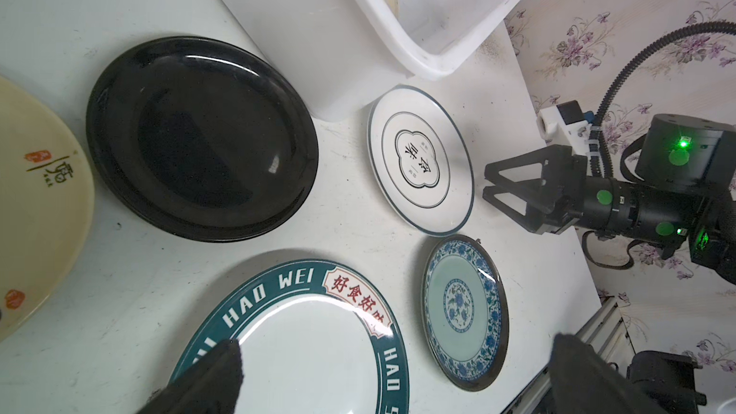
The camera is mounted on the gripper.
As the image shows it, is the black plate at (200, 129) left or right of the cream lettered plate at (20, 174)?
right

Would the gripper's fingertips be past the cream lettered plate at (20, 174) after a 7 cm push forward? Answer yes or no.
No

